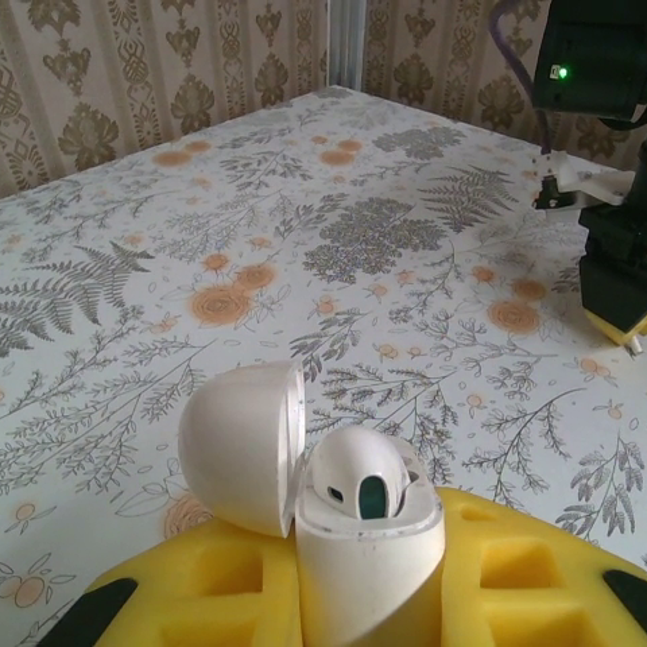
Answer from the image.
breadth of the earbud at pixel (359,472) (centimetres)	1.3
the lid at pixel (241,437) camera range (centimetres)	6.5
